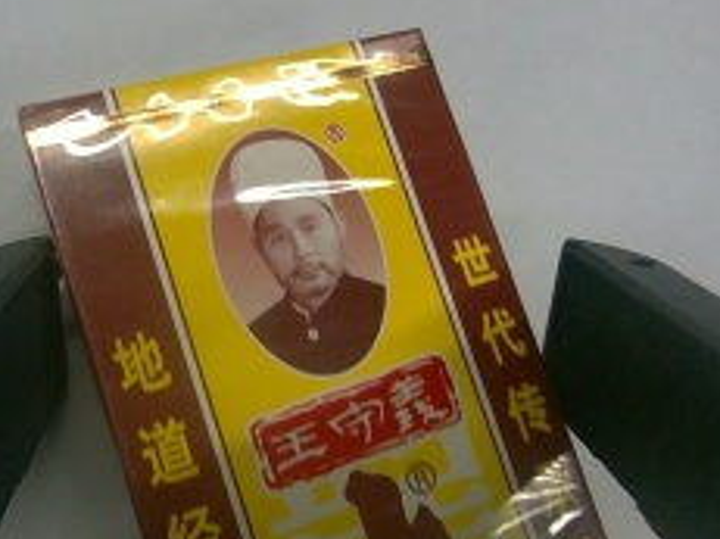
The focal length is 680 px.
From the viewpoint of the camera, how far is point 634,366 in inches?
3.45

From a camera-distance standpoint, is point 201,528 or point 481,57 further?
point 481,57

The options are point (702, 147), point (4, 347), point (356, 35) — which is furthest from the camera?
point (702, 147)

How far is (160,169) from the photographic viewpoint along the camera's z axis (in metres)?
0.083

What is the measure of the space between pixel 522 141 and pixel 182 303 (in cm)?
8.1

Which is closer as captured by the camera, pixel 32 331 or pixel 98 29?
pixel 32 331

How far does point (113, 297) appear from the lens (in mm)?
79

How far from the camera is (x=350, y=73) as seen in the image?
0.094m

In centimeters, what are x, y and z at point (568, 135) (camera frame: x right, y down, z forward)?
(4.0, -2.6, 14.1)

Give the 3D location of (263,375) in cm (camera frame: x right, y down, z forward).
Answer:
(-1.2, 1.3, 8.3)

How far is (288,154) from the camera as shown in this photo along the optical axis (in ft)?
0.292

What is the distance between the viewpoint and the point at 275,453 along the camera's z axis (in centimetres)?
8.2

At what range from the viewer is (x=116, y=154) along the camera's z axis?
0.082 meters

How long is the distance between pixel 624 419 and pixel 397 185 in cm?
4.1

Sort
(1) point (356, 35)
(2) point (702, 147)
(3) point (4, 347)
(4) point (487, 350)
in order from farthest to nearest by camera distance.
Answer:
(2) point (702, 147) > (1) point (356, 35) > (4) point (487, 350) > (3) point (4, 347)

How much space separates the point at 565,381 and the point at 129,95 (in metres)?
0.071

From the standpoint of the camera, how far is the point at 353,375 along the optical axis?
0.087 meters

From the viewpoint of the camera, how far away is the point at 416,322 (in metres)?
0.091

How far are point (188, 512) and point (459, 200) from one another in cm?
5.4

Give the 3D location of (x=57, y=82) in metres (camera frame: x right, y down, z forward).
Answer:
(-0.048, -0.030, 0.104)

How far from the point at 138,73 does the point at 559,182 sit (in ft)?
0.266

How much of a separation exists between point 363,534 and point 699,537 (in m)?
0.037

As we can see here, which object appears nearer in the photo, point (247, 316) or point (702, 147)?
point (247, 316)
